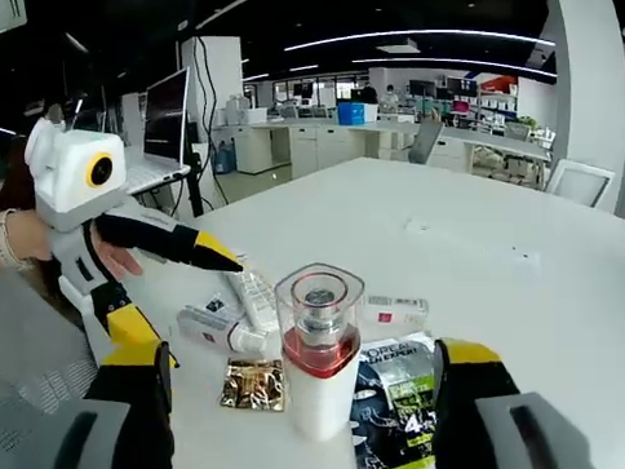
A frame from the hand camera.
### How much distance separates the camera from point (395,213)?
61.5 cm

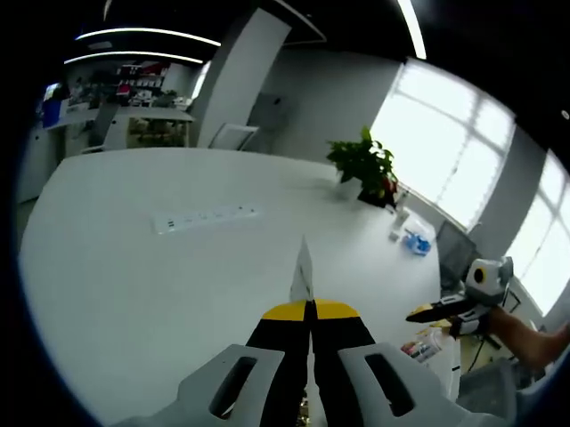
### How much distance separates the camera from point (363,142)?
87.6 cm

